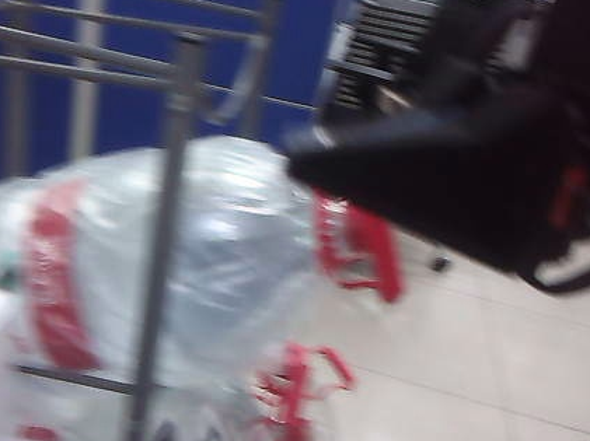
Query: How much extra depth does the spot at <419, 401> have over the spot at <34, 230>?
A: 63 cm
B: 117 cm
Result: B
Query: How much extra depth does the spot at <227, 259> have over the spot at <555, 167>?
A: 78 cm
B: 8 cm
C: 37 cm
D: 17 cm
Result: C
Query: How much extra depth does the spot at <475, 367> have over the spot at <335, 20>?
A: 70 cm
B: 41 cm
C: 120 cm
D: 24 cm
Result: B
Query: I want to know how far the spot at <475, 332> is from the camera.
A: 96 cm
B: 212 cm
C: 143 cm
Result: B
